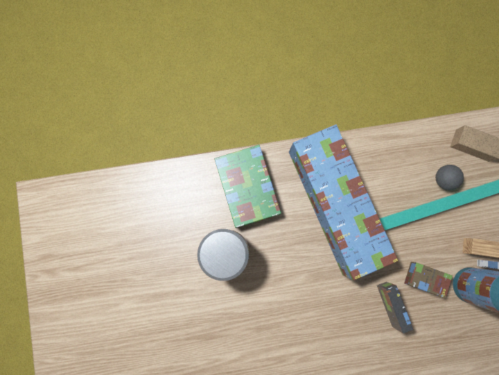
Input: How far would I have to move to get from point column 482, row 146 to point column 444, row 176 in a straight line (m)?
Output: 0.08
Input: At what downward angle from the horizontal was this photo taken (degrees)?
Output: 84
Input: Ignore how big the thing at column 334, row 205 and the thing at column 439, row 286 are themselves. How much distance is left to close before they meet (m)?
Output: 0.04
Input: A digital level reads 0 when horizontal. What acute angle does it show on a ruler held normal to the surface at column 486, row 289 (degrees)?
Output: 0
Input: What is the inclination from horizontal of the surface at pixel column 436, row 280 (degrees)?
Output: 0
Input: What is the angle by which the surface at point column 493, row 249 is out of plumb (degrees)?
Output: 90
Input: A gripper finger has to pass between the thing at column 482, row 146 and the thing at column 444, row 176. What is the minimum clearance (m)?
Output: 0.03
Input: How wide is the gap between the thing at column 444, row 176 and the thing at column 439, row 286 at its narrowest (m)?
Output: 0.12
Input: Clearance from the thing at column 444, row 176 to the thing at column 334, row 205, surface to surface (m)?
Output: 0.12
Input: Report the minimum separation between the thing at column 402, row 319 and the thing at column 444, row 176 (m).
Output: 0.17
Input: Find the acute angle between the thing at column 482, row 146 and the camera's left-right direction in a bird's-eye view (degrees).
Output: 22
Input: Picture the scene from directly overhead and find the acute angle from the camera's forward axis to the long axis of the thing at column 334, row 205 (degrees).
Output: 23
